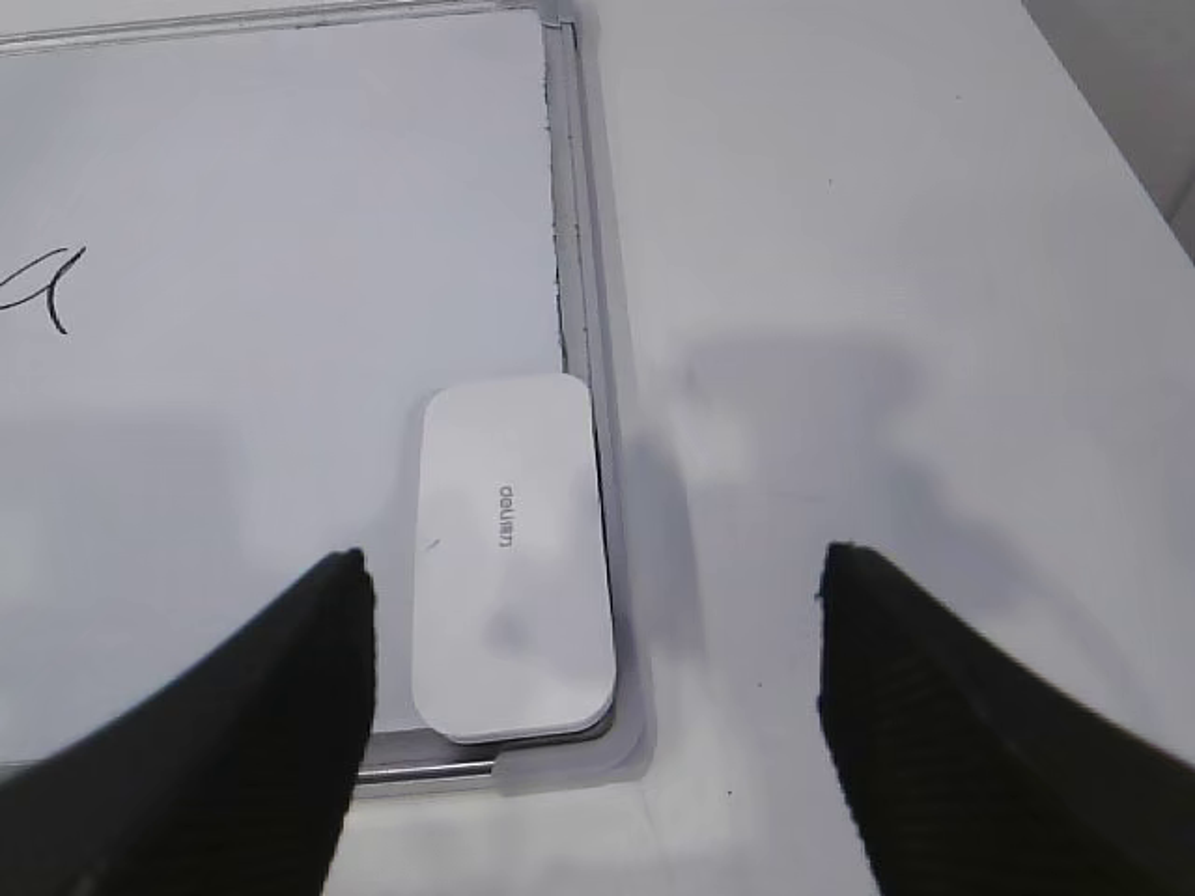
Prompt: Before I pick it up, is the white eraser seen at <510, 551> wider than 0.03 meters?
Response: yes

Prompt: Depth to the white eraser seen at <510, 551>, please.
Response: 291 millimeters

